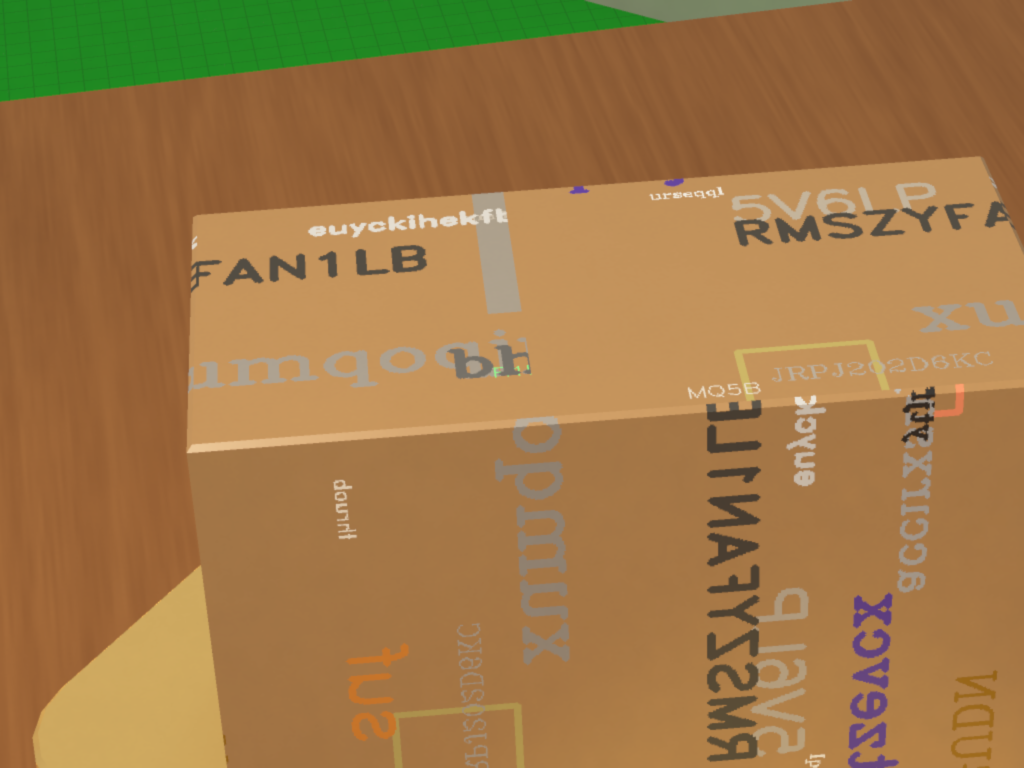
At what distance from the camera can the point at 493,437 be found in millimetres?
384

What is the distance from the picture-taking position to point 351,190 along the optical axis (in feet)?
2.383

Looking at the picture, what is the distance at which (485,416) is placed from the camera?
0.384 metres

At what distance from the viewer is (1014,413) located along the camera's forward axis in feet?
1.275

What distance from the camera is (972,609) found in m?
0.408

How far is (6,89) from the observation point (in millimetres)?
2604

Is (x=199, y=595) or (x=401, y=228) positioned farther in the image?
(x=199, y=595)

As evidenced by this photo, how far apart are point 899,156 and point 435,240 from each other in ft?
1.079

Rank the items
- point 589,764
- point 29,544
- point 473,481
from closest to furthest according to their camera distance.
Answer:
point 473,481, point 589,764, point 29,544

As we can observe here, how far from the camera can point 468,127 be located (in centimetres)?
75.2

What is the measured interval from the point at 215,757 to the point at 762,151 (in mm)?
325

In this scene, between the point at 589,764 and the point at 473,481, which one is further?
the point at 589,764

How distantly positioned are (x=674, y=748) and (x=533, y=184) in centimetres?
32.6

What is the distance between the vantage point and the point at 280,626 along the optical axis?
0.399m

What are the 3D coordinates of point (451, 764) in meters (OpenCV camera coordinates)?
(-0.009, 0.056, 0.416)

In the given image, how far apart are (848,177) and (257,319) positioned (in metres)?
0.096

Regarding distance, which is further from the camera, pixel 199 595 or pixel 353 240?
pixel 199 595

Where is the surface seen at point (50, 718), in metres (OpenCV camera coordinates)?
(-0.076, 0.055, 0.465)

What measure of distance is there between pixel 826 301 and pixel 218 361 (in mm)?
88

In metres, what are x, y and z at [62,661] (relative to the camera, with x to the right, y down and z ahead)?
(-0.092, 0.057, 0.573)

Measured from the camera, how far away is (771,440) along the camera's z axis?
388mm

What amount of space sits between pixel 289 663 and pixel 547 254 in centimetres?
7.2

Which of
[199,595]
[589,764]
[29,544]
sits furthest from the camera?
[29,544]
